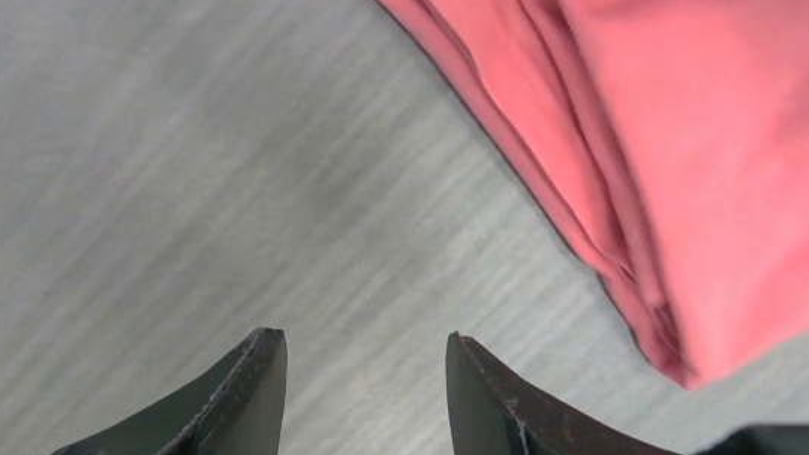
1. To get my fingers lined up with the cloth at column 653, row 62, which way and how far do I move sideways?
0.094 m right.
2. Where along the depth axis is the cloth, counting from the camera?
0.190 m.
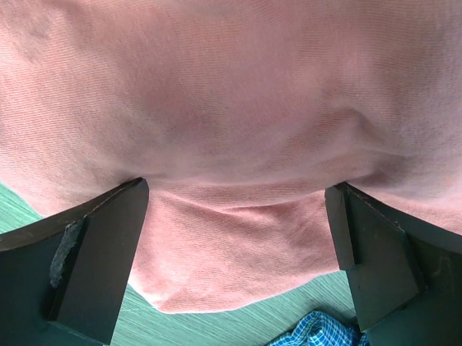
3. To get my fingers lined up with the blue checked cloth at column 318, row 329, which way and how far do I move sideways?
0.061 m right.
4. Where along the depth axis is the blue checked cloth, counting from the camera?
0.244 m.
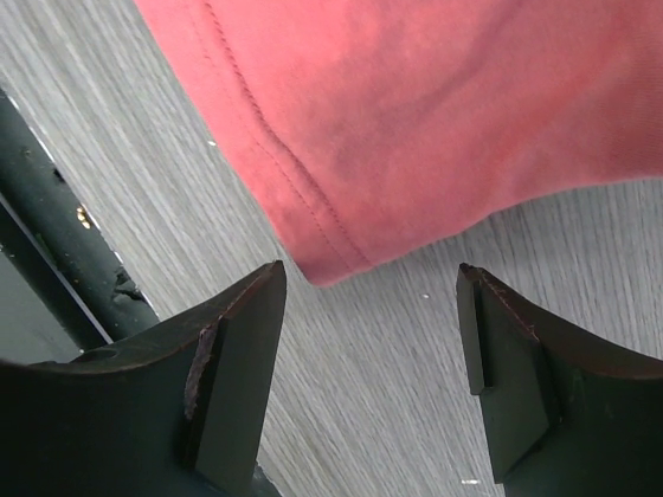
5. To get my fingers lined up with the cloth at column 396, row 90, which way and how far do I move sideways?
0.007 m right.
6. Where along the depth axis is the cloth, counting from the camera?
0.121 m.
